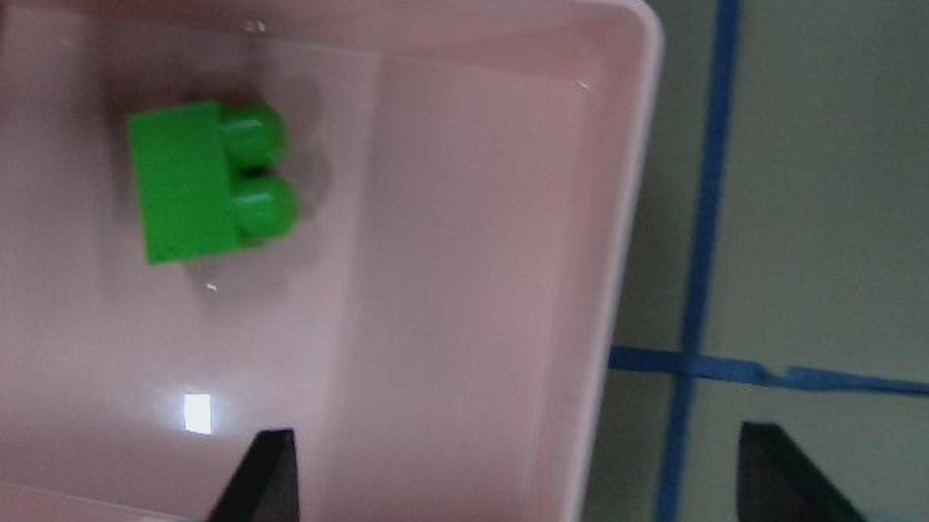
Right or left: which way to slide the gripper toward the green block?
Confirmed: left.
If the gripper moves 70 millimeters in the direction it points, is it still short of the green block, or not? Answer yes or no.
yes
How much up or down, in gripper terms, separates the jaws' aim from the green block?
The green block is 35 millimeters up.
